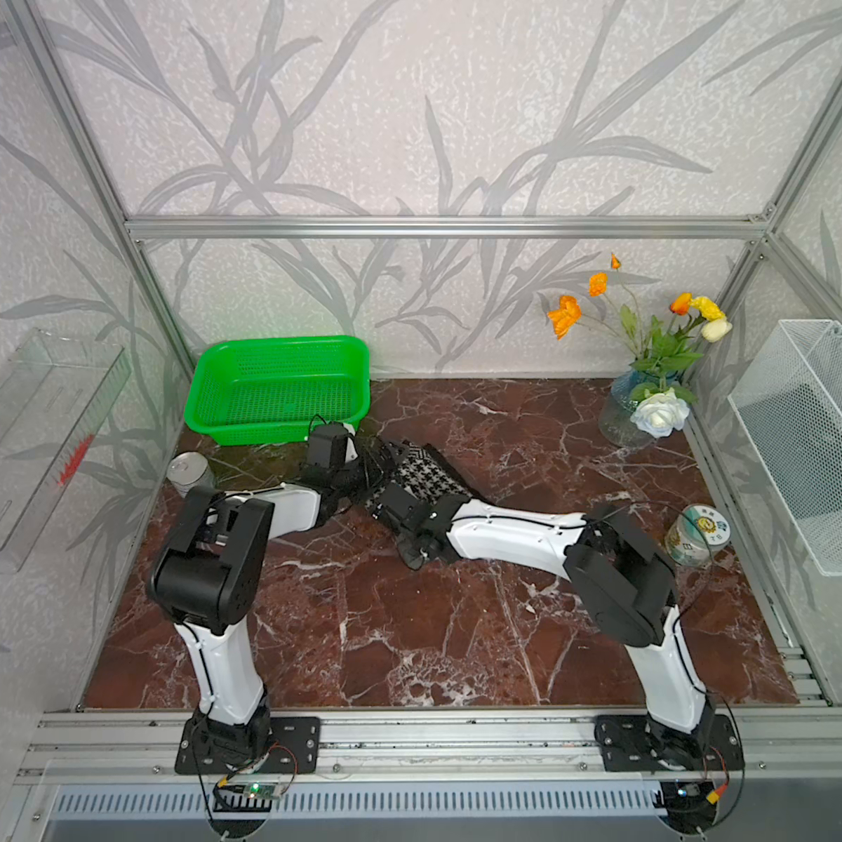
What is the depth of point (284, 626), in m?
0.865
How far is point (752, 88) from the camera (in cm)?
81.0
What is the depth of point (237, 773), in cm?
70.8
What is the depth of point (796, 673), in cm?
83.8
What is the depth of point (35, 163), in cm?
76.6
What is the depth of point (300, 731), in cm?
75.9
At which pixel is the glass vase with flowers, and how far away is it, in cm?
(649, 401), 83.0 cm
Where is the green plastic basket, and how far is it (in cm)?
(240, 390), 120.7 cm
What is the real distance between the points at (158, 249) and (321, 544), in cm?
65.8
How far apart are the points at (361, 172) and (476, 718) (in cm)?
91.7
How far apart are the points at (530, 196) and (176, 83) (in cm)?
60.6
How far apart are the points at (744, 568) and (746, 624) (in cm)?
11.2
